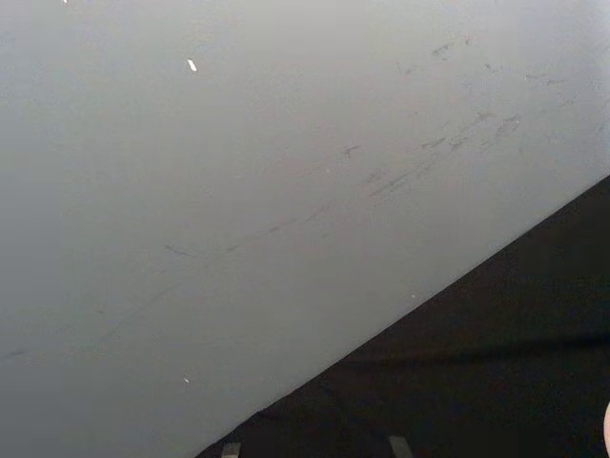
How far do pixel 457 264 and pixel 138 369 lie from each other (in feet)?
1.290

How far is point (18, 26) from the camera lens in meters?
0.298

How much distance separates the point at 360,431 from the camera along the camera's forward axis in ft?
1.125

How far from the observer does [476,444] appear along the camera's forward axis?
29.3 cm

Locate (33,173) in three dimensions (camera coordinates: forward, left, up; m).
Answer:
(0.319, 0.234, 0.043)

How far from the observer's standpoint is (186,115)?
0.350 meters

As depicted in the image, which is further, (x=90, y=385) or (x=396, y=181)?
(x=396, y=181)

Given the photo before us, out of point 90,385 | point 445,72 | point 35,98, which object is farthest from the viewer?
point 445,72

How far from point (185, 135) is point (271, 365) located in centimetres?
26.6

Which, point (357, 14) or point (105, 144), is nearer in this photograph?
point (105, 144)

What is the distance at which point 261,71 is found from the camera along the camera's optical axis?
36.5cm

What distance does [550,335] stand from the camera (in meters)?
0.352

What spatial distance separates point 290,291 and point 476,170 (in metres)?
0.281

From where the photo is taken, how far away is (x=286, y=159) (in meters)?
0.390

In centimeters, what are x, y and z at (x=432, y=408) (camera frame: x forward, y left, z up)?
(33.4, -11.2, -16.6)

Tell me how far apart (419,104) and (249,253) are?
0.843 ft

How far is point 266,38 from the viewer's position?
0.361 metres

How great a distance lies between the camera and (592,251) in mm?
434

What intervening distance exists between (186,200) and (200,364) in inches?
6.98

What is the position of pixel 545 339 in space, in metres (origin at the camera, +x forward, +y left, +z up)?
(0.351, -0.225, -0.109)

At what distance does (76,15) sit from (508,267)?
0.528 m

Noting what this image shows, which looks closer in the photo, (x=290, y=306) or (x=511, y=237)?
(x=290, y=306)

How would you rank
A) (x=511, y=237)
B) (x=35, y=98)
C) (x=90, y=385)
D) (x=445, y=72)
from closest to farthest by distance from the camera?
(x=35, y=98) → (x=90, y=385) → (x=445, y=72) → (x=511, y=237)
